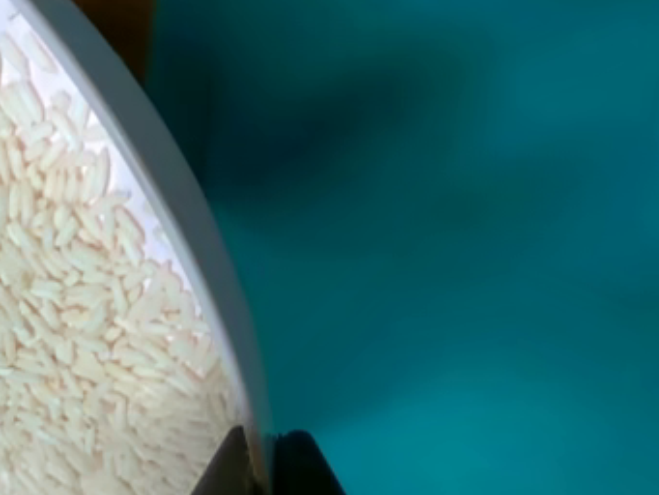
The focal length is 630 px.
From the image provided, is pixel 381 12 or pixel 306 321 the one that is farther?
pixel 306 321

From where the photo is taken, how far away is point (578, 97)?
16.6cm

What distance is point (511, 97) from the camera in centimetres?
17.2

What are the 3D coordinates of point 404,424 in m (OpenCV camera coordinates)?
(0.025, 0.059, 0.214)

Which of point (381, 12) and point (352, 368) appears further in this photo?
point (352, 368)

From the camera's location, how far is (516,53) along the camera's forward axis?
169mm

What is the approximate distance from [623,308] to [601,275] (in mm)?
10

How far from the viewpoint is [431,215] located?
0.189 meters

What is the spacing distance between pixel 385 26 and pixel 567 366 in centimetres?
11.0

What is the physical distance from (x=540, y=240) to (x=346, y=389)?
83 mm

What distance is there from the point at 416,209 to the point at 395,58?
44mm

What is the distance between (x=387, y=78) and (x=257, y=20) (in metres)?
0.047

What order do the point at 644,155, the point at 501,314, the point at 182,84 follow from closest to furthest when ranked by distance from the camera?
1. the point at 644,155
2. the point at 501,314
3. the point at 182,84

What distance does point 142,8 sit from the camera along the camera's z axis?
8.62 inches

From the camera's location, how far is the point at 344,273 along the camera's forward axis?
206 mm

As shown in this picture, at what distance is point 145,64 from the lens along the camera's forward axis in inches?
8.62

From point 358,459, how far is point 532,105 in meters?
0.134

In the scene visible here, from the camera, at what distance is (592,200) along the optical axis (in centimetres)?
17.1

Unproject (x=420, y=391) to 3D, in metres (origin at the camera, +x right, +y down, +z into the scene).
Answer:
(0.029, 0.047, 0.208)

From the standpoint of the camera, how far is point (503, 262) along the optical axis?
185mm

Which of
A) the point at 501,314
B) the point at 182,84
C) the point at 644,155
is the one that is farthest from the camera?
the point at 182,84

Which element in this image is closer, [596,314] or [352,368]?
[596,314]

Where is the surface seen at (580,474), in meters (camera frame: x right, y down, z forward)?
(0.074, 0.067, 0.194)
